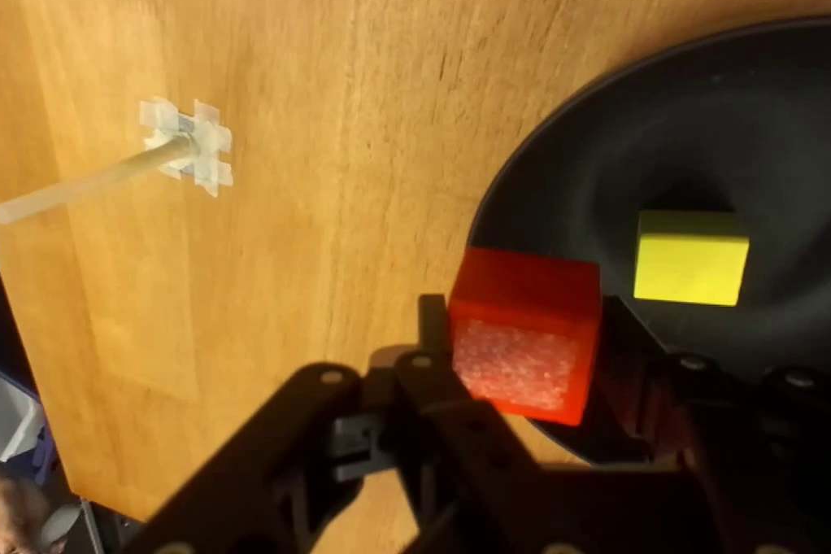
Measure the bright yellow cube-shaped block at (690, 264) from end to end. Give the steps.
Physical size ≈ 3.3 cm
Endpoints: (688, 302), (695, 212)
Size in the image = √((695 − 688)² + (302 − 212)²) = 90 px
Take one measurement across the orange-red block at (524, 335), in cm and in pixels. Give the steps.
Physical size ≈ 3.5 cm
Endpoints: (450, 325), (597, 346)
Size in the image = √((597 − 450)² + (346 − 325)²) = 148 px
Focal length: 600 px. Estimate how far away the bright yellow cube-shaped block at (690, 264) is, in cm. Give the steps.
Distance = focal length × physical size ÷ size in the image = 600 × 3.3 ÷ 90 = 22.0 cm
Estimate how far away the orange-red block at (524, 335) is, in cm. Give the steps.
Distance = focal length × physical size ÷ size in the image = 600 × 3.5 ÷ 148 = 14.2 cm
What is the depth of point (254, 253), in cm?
31.3
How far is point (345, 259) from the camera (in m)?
0.296
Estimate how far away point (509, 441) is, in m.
0.093
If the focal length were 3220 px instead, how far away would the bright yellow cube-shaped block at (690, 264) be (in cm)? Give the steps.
Distance = focal length × physical size ÷ size in the image = 3220 × 3.3 ÷ 90 = 118.1 cm
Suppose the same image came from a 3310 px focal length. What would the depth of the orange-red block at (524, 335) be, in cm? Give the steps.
Distance = focal length × physical size ÷ size in the image = 3310 × 3.5 ÷ 148 = 78.3 cm
